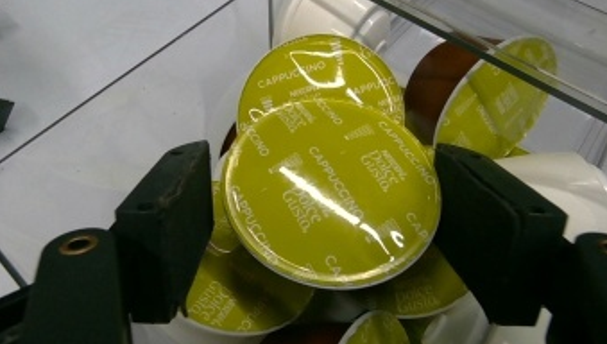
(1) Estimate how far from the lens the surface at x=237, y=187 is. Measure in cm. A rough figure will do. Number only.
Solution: 8
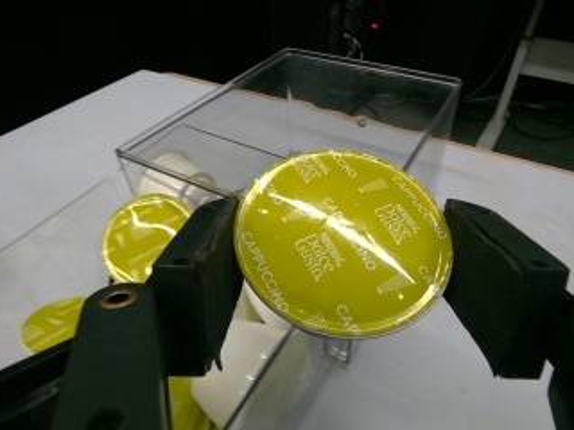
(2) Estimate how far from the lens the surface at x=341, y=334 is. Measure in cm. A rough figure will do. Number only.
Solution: 7
